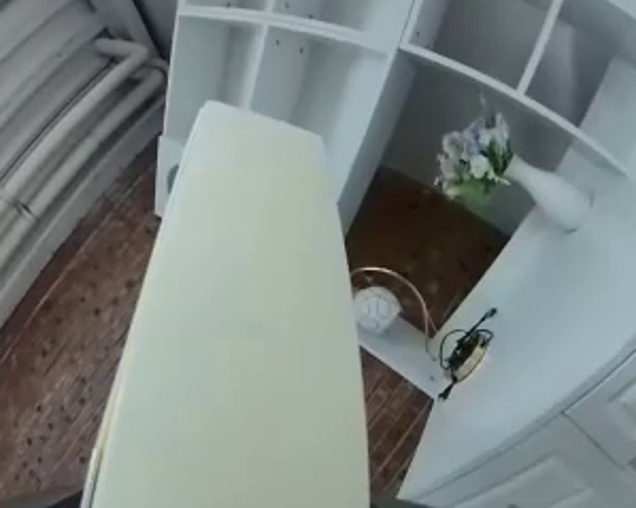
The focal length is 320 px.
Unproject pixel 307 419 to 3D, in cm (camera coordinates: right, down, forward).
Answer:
(-0.1, 3.9, 7.1)

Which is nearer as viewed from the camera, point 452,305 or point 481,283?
point 481,283

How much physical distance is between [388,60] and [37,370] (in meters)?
1.705

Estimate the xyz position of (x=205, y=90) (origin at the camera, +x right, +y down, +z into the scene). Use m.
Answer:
(-0.349, -0.575, 1.041)

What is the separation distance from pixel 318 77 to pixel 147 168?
3.434ft

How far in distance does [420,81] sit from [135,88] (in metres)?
1.268

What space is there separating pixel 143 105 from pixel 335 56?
1.112 metres

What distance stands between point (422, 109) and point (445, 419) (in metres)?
1.027

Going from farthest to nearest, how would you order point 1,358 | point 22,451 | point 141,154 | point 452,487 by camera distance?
point 141,154
point 1,358
point 22,451
point 452,487

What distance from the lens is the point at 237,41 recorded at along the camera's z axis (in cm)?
102.4

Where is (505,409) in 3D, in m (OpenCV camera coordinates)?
(0.331, 0.238, 0.498)

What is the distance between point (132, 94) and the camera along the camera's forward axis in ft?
4.550

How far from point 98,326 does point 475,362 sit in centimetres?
137.3

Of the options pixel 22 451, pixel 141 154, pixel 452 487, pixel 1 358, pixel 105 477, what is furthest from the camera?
pixel 141 154

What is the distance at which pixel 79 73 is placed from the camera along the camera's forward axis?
1.388 meters

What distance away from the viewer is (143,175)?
5.008 feet

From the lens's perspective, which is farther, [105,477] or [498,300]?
[498,300]

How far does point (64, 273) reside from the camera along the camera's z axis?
4.121ft

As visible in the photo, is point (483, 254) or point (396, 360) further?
point (483, 254)

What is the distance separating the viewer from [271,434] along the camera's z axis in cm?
6.5

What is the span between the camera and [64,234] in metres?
1.341

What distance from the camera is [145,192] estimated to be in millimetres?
1471

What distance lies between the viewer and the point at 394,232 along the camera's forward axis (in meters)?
1.348
